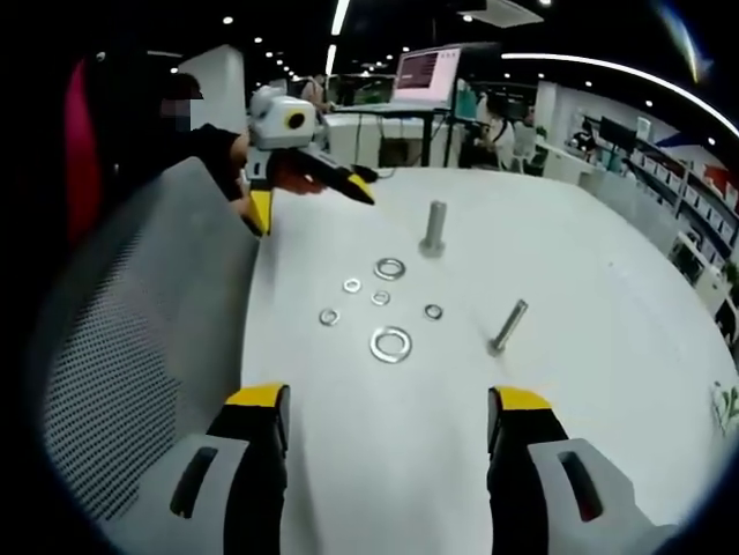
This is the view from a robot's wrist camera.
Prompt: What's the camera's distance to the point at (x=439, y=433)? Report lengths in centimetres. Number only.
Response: 15

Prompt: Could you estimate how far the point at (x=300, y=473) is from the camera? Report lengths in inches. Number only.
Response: 5

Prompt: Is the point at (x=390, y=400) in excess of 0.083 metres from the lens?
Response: yes

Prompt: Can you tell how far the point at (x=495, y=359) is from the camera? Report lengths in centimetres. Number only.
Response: 19

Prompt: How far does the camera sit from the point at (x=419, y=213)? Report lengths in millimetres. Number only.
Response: 392

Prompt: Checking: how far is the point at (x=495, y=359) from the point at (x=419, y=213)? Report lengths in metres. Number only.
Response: 0.27

